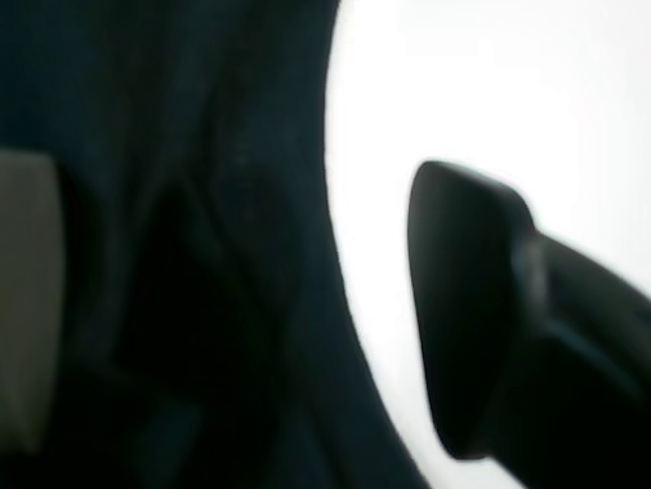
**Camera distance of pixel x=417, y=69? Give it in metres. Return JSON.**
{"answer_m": 0.159}

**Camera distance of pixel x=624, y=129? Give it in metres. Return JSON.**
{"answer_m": 0.177}

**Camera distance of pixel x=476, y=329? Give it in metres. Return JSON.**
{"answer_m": 0.087}

